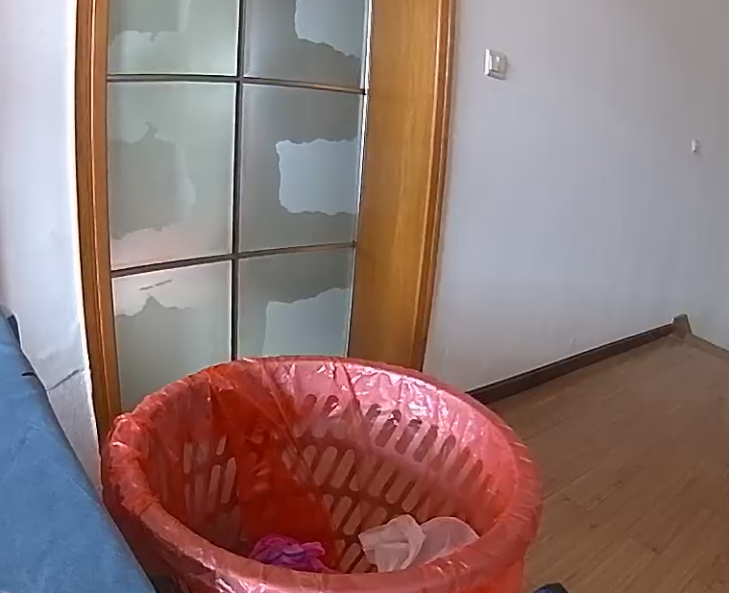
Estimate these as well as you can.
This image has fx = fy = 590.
Straight-line distance, pixel (263, 244) to pixel (96, 458)? Give it in feet.
Answer: 2.6 feet
whether pixel (96, 458) is farther from the viewer than pixel (659, 290)
Reply YES or NO.
Answer: NO
How much distance separates the camera from pixel (138, 337)? Give it in feet.
Answer: 5.0 feet
What distance separates pixel (692, 319) from the camera? Give it in feet.
Answer: 12.4 feet
Which one's nearer, pixel (576, 576) or pixel (263, 244)?
Answer: pixel (576, 576)
